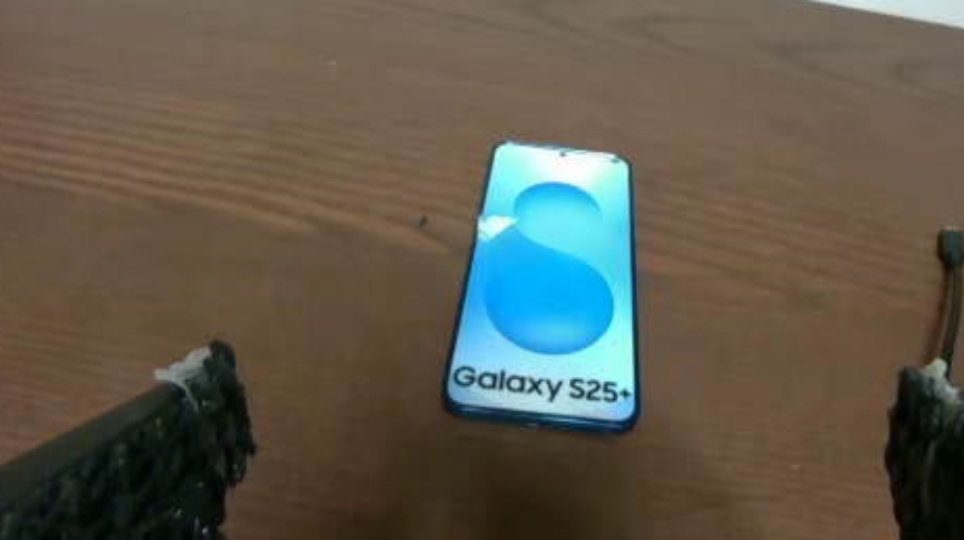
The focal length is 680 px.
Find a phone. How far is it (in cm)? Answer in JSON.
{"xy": [543, 347], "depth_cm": 27.1}
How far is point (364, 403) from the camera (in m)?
0.250
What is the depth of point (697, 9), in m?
0.541
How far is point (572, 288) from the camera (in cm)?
29.6
